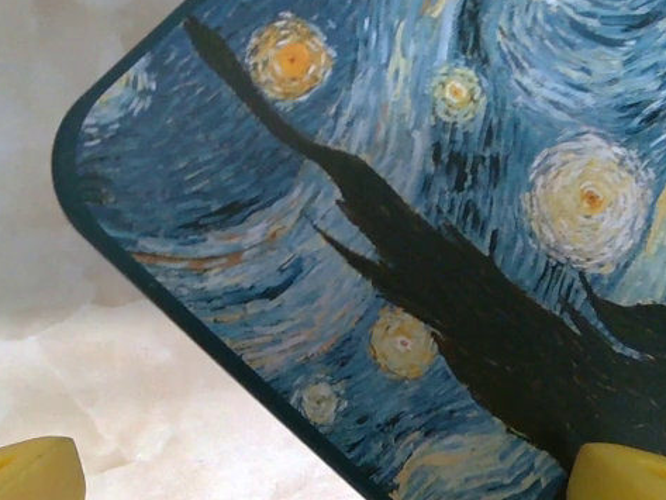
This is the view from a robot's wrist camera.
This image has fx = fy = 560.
The box located at x=473, y=207 is how far from the camera in mm? Answer in JSON.
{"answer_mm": 96}
What depth would a depth sensor at the camera report for the pale marbled table located at x=9, y=137 in mm? Answer in JSON.
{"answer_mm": 147}
What's the depth of point x=437, y=202 in this frame in mm? Answer in JSON.
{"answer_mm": 95}
Is point x=195, y=376 less than 300 mm away from where the picture was taken? Answer in JSON.
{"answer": true}
What's the camera depth reading for point x=662, y=403 in mm? Answer in JSON.
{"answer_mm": 100}
Looking at this photo, what's the depth of point x=442, y=211 in mm? Answer in JSON.
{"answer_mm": 96}
If I'm looking through this camera, how far away is point x=420, y=257 in mm? Answer in JSON.
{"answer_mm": 95}
